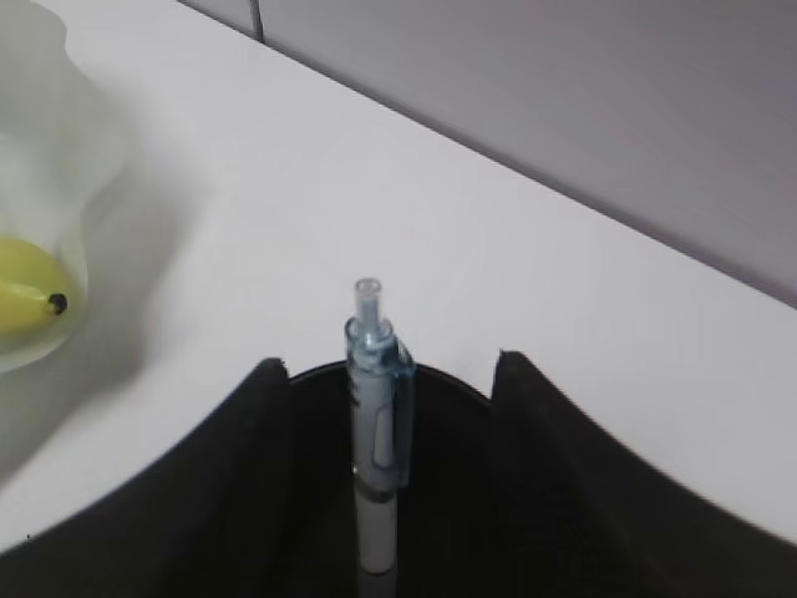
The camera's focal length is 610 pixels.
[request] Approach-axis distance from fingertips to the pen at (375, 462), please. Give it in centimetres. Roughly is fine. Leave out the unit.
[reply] 1
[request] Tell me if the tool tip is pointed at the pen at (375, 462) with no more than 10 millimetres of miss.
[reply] No
